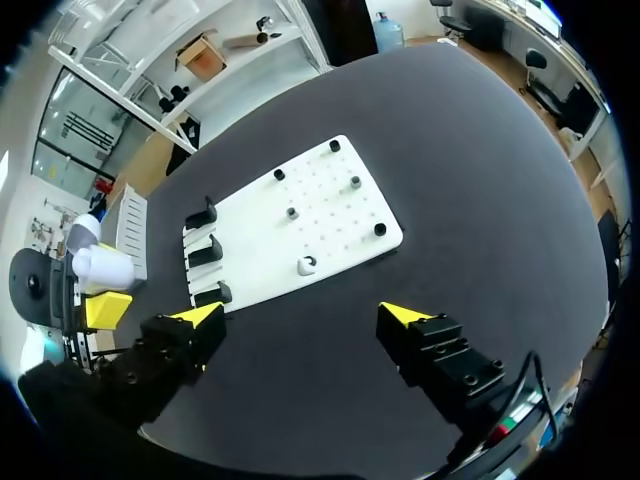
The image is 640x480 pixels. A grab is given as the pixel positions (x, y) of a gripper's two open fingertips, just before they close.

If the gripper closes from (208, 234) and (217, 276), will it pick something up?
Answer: Yes

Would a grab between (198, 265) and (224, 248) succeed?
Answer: No

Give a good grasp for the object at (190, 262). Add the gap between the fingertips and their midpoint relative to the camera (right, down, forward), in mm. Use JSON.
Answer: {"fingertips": [[209, 242], [214, 270]], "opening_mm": 42, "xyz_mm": [-133, 32, 272]}

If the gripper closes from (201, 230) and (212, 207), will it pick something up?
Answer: No

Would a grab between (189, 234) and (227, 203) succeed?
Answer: Yes

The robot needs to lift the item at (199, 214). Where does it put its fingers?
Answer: [[205, 208], [208, 230]]

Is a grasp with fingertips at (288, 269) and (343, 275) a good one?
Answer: Yes

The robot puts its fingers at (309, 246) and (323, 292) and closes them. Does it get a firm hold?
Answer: No

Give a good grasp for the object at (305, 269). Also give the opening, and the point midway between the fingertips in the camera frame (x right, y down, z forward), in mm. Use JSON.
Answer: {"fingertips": [[289, 275], [341, 265]], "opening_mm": 58, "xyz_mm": [7, 39, 219]}

